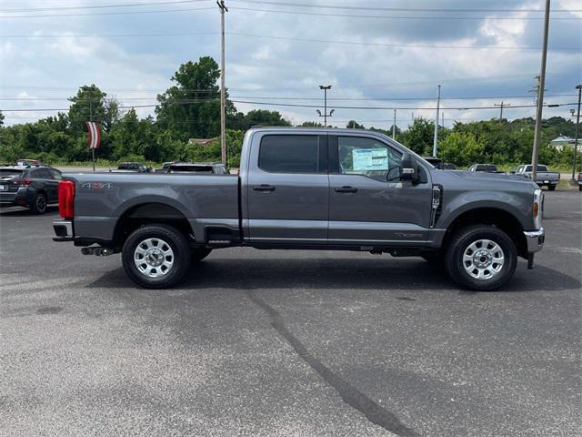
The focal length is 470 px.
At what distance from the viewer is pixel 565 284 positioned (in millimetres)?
6594

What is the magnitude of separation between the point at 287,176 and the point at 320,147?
0.57 metres

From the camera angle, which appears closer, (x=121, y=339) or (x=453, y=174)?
(x=121, y=339)

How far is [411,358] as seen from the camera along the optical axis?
4.08 m

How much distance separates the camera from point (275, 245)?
6223 millimetres

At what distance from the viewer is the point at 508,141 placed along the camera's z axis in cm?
6538

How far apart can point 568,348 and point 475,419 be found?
1802 mm

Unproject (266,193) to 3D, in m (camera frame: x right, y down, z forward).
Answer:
(-0.31, -0.32, 6.04)

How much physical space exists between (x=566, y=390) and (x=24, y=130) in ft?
258

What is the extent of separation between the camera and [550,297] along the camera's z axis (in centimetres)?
598

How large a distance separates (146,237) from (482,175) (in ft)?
14.7

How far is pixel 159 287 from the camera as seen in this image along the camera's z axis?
6195 mm

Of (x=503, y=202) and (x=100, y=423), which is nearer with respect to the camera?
(x=100, y=423)

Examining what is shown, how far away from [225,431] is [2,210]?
54.5 ft

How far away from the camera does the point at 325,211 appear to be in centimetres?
605

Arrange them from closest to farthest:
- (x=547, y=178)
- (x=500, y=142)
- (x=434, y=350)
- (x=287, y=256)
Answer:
1. (x=434, y=350)
2. (x=287, y=256)
3. (x=547, y=178)
4. (x=500, y=142)

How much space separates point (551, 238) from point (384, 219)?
6696 millimetres

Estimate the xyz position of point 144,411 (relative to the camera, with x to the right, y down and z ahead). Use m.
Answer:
(-0.99, 1.29, 3.20)

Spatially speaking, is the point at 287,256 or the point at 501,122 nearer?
the point at 287,256

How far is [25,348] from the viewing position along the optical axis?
425cm

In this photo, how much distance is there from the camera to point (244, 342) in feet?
14.5

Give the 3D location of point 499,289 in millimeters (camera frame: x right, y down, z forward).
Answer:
(2758, 931, 6273)

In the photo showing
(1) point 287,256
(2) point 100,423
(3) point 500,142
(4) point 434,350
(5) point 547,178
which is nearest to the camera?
(2) point 100,423
